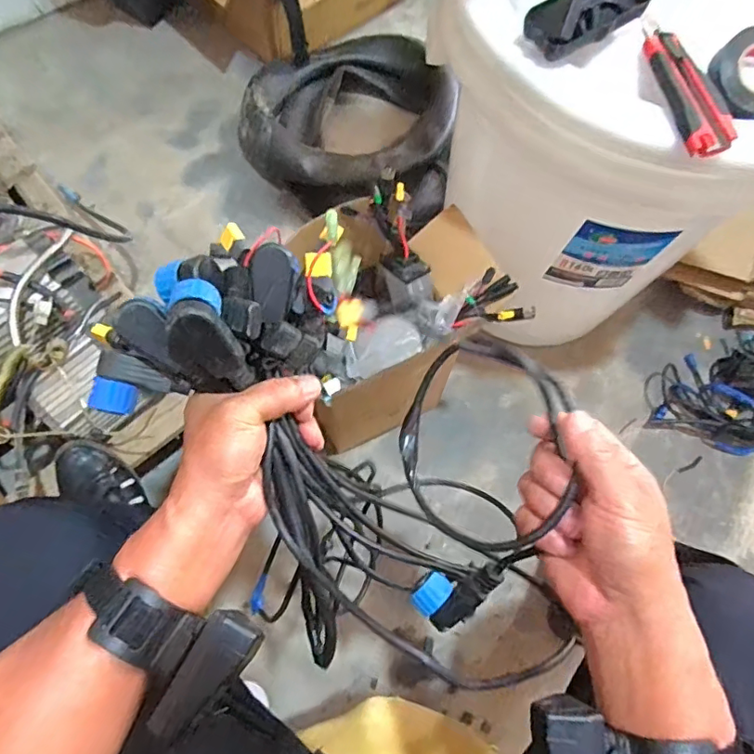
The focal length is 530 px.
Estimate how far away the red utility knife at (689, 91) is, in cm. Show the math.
Edge pixels: (649, 25), (709, 157)
Actual size across the line of sight ≈ 12.2 cm
Size in the image = √((709 − 649)² + (157 − 25)²) = 145 px
Depth = focal length × actual size / size in the image = 530 × 12.2 / 145 = 44.6 cm
